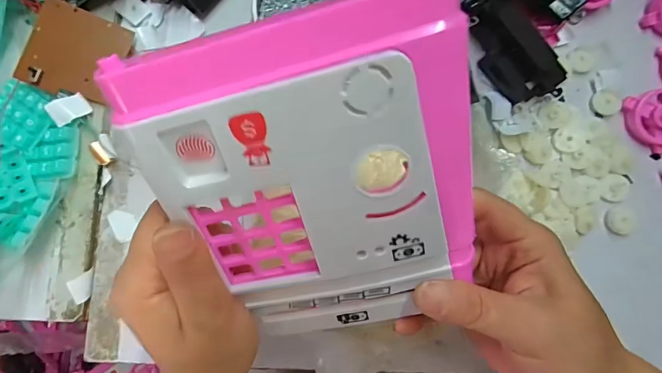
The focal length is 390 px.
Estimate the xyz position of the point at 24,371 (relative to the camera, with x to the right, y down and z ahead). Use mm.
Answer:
(-511, 308, 605)

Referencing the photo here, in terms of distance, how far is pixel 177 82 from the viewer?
0.427 feet

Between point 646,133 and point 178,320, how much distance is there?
1.328 ft

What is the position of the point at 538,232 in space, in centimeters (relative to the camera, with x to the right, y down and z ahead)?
(10.3, 2.3, 20.7)

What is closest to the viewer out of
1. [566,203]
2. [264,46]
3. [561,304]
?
[264,46]

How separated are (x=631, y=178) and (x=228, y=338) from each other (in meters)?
0.36

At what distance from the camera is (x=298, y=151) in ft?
0.48

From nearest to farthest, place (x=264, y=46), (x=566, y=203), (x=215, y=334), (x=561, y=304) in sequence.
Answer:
(x=264, y=46), (x=215, y=334), (x=561, y=304), (x=566, y=203)

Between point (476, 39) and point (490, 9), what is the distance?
0.082 ft

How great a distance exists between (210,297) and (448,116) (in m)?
0.13

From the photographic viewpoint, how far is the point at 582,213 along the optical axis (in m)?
0.34

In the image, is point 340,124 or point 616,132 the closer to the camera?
point 340,124

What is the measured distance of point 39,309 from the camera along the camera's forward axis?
29.1 centimetres

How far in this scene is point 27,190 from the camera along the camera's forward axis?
0.28 m

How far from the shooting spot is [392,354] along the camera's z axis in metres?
0.30

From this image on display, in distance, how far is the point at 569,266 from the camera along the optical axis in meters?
0.21

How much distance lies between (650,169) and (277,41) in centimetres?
38.0

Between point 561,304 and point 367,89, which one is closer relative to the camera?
point 367,89

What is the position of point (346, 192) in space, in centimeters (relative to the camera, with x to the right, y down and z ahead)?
(0.5, 0.2, 15.8)

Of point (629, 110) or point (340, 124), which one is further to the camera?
point (629, 110)

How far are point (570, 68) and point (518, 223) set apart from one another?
0.23 meters

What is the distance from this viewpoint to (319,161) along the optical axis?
0.15 metres

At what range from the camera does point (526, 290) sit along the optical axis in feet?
0.67
